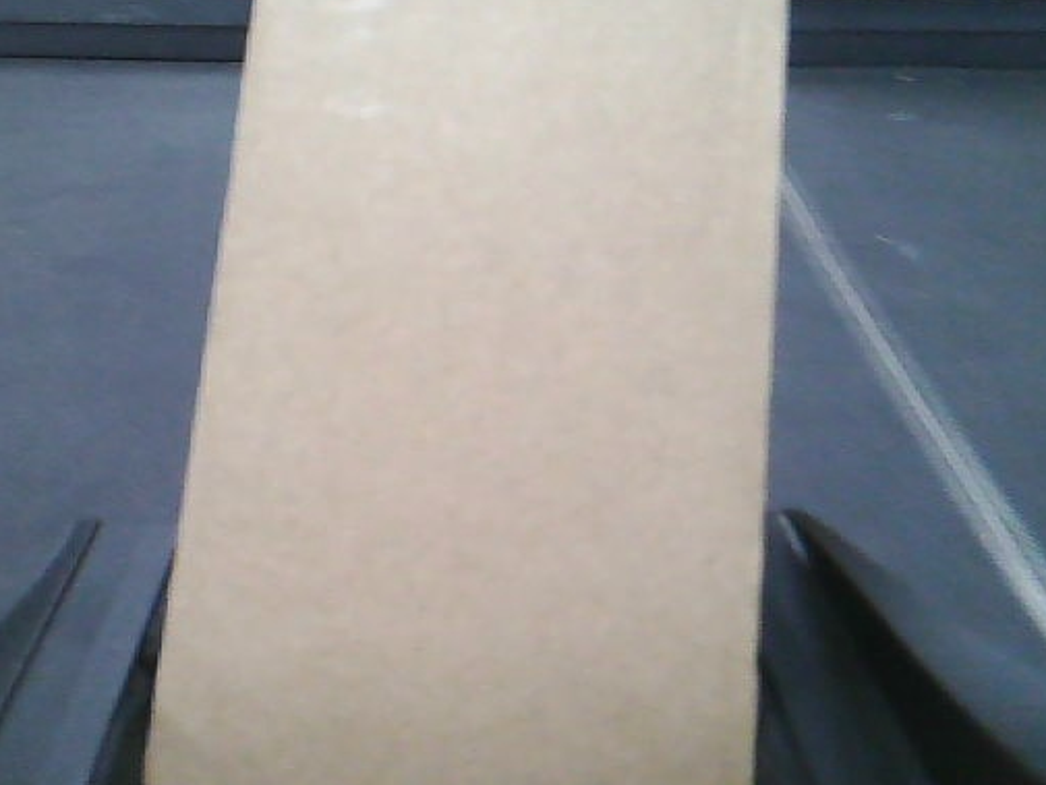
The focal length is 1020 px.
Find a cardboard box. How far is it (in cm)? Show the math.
Position in the image: (465, 580)
Opposite edges: (211, 325), (770, 351)
Size in pixels = sqrt((770 - 211)^2 + (351 - 325)^2) = 560 px
Real size: about 4.7 cm
Depth = focal length * real size / size in pixels = 1020 * 4.7 / 560 = 8.6 cm
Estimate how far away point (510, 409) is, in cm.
8.4
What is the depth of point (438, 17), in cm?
8.9
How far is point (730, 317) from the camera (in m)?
0.085
